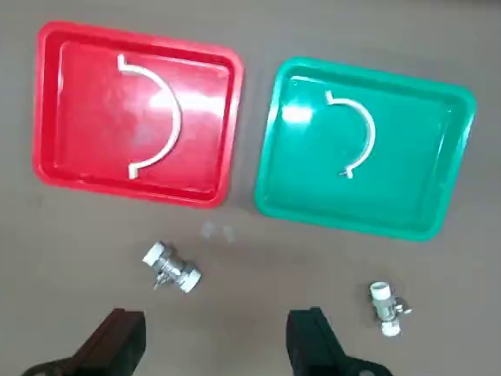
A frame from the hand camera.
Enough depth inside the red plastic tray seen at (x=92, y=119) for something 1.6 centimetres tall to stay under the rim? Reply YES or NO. YES.
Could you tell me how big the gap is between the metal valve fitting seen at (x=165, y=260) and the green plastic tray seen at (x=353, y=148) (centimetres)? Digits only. 15.6
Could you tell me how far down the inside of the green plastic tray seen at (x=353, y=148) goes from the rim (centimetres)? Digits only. 2.3
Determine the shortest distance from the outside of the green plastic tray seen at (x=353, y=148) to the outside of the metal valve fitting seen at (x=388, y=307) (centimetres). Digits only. 8.9
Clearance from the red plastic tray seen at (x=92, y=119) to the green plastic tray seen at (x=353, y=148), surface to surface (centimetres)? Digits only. 4.6
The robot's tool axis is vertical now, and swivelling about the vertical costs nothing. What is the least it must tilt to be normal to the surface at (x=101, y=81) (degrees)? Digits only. 0
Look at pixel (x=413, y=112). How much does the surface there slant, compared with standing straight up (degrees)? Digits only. 90
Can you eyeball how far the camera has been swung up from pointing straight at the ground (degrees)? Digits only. 8
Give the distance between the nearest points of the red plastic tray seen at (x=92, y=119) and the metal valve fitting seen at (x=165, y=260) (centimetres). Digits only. 7.4
